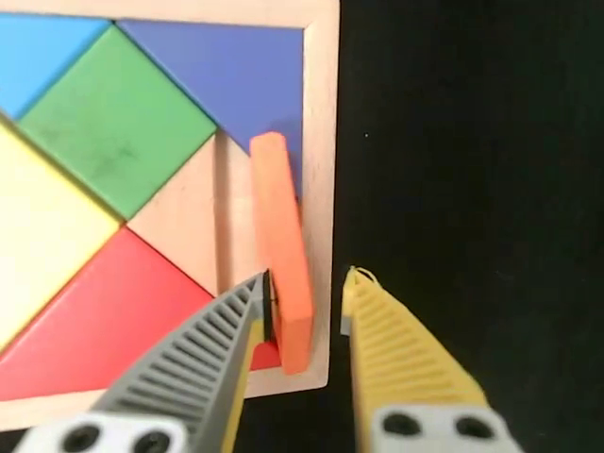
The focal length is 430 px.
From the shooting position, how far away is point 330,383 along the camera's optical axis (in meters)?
0.15

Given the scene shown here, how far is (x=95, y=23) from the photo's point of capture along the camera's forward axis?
110mm

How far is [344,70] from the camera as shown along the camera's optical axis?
0.13 meters

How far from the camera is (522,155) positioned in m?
0.15

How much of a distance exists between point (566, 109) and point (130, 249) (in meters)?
0.15

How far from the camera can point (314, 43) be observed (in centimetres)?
12.2

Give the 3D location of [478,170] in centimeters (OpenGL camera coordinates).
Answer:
(6.5, 1.8, -14.9)

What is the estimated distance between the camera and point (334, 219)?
141 mm

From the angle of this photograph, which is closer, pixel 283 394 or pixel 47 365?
pixel 47 365

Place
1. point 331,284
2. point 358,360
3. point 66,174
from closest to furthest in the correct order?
point 358,360 < point 66,174 < point 331,284

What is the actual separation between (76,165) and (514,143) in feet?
0.46

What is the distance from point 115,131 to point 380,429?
9.6cm

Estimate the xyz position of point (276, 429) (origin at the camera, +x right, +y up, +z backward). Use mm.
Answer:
(-6, -73, -152)

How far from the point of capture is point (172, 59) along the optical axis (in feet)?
0.38

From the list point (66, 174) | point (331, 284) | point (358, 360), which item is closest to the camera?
point (358, 360)

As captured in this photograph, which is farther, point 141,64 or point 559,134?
point 559,134

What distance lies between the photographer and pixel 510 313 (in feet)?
0.54

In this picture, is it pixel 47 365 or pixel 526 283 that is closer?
pixel 47 365

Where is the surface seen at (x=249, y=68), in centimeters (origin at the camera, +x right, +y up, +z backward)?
(-1.2, 4.3, -12.0)

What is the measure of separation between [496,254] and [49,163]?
0.15 metres

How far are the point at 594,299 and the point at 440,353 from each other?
0.393ft

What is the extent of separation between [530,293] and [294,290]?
10.3 cm

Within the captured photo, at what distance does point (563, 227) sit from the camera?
0.16m
